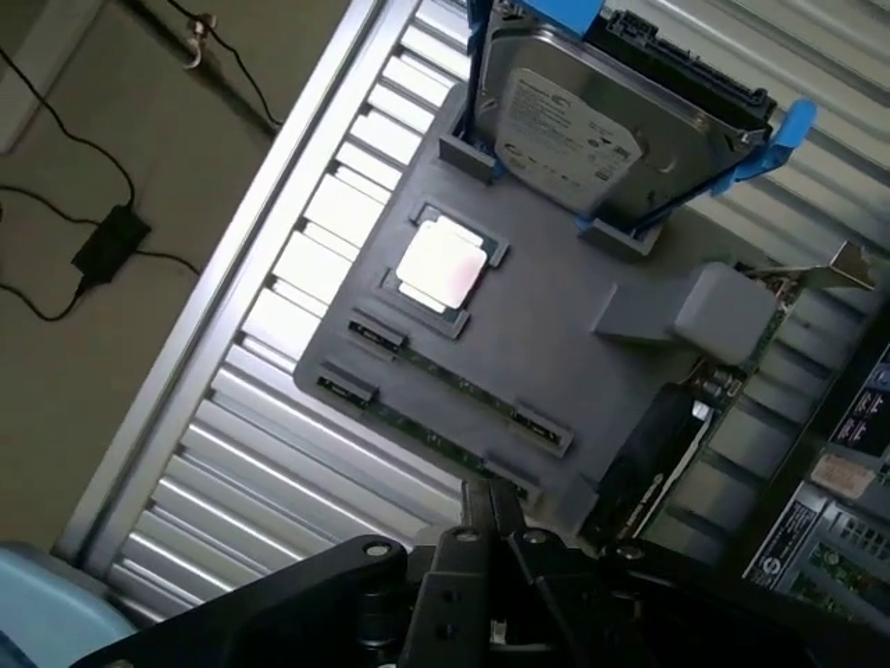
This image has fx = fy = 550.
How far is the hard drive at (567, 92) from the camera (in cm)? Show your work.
Real size ≈ 9.9 cm
Edge pixels: (486, 45), (715, 179)
Size in pixels = √((715 - 486)² + (179 - 45)²) = 265 px
Distance from the camera = focal length × real size / size in pixels = 550 × 9.9 / 265 = 20.5 cm
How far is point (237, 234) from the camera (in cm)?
33.2
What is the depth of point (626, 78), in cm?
17.8
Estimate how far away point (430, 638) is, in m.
0.074
